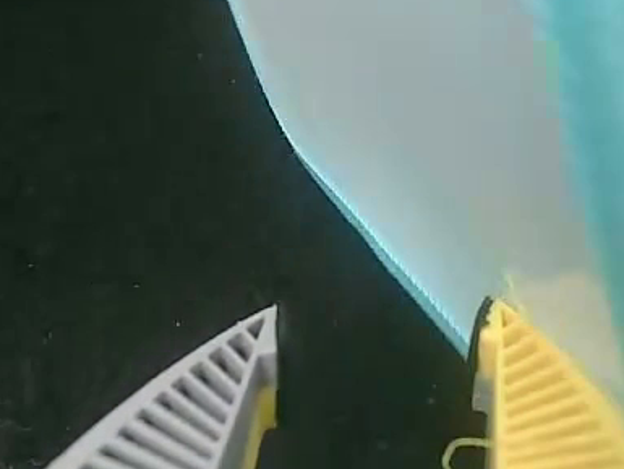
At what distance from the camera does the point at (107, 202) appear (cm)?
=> About 25.4 centimetres.
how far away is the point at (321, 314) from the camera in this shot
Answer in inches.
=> About 9.4 inches.
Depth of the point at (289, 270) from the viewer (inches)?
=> About 9.7 inches.
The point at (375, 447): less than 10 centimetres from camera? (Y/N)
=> N.
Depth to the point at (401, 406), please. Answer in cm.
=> About 22.5 centimetres.
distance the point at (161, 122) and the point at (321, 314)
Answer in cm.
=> About 9.6 centimetres.
